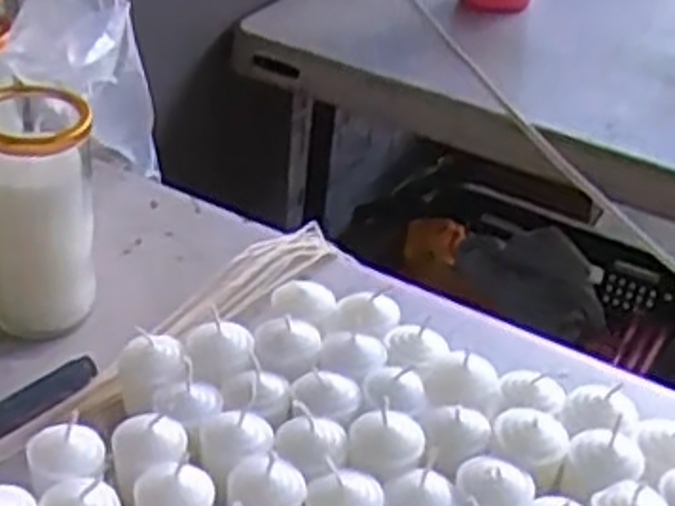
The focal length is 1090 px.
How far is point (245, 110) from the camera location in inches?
48.07

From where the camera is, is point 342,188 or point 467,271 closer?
point 467,271

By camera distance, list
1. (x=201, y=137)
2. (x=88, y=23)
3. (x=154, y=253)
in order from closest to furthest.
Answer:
1. (x=88, y=23)
2. (x=154, y=253)
3. (x=201, y=137)

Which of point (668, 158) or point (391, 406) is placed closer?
point (391, 406)

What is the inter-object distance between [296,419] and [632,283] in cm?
89.5

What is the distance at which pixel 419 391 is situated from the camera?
0.613 metres

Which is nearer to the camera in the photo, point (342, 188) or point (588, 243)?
point (588, 243)

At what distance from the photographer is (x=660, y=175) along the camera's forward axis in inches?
39.87

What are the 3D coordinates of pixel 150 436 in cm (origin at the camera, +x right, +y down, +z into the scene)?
(-9.6, 9.5, 55.5)

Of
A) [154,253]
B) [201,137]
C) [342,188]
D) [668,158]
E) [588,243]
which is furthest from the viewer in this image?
[342,188]

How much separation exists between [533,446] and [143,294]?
312 mm

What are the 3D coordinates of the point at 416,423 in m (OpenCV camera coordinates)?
(0.042, 0.091, 0.588)

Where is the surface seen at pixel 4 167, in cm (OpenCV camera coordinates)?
(-19.4, -5.0, 62.3)

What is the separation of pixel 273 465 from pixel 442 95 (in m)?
0.668

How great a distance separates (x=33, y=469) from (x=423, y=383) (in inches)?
8.66

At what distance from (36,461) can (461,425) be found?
8.86 inches

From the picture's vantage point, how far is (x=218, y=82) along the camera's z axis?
3.827ft

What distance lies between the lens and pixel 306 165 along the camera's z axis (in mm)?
1288

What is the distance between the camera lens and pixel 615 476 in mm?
571

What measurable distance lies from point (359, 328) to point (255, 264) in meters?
0.114

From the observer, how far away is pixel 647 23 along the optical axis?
4.205 feet

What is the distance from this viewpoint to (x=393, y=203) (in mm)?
1435

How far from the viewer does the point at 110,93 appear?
0.787m
